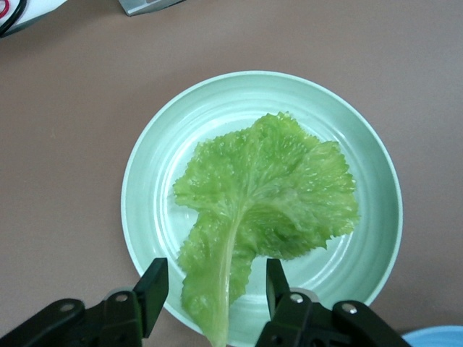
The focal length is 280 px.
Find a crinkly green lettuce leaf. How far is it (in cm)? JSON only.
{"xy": [268, 194], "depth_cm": 18.7}
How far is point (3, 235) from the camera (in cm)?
20.5
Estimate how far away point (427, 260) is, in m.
0.22
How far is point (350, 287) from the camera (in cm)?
19.4
